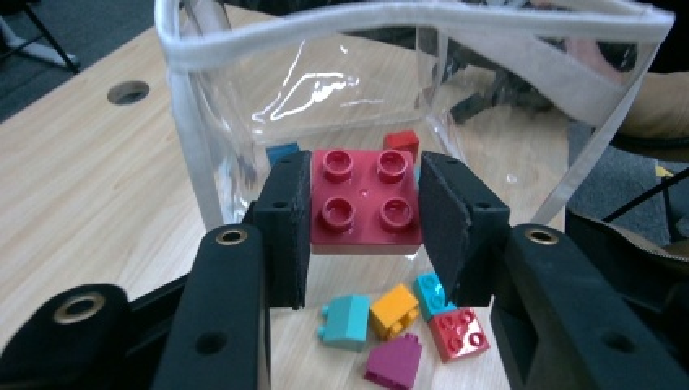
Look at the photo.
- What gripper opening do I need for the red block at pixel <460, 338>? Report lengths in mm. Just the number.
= 34
